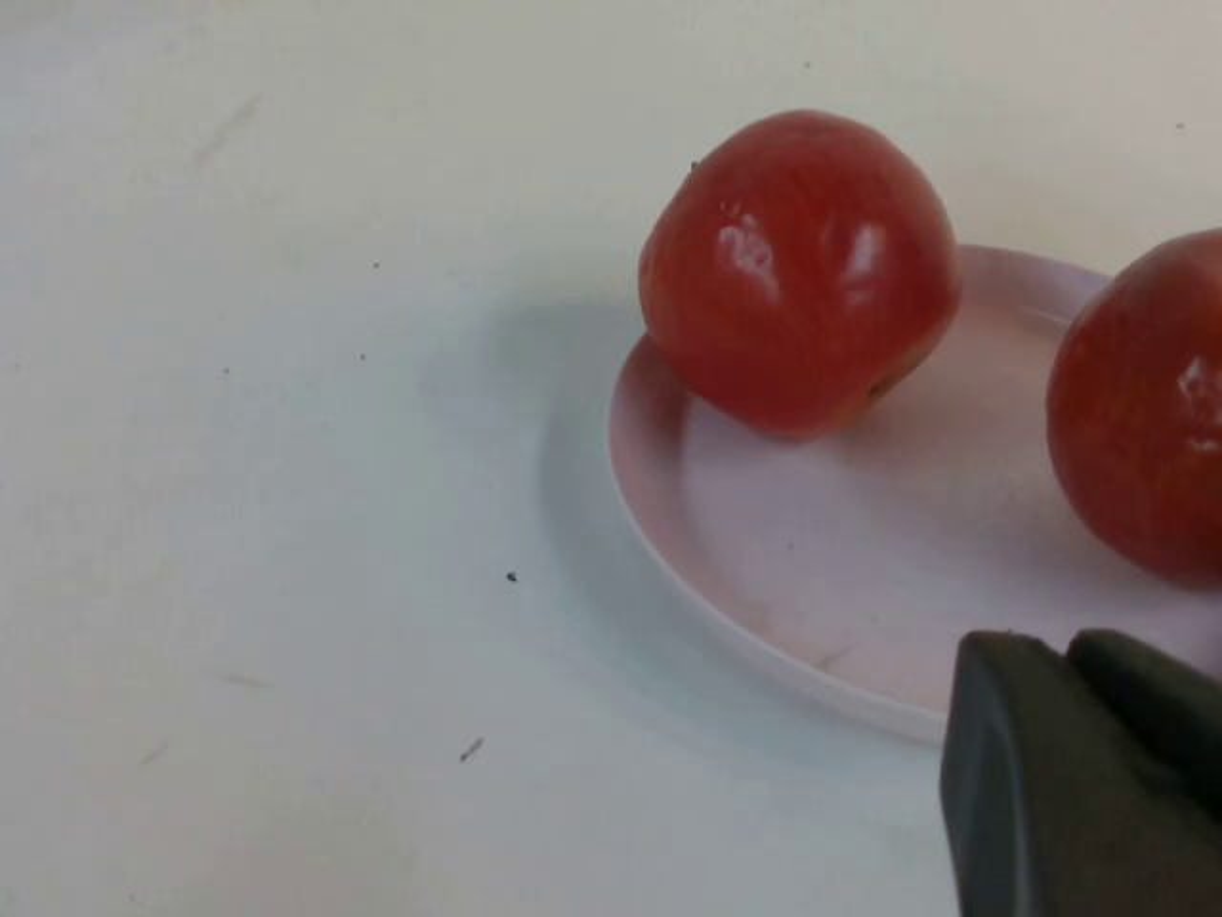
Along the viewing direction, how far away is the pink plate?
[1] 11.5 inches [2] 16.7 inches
[1]

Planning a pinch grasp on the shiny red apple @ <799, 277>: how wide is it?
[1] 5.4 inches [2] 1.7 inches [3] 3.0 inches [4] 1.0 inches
[3]

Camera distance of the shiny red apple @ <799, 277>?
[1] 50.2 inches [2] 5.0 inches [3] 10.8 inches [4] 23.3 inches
[3]

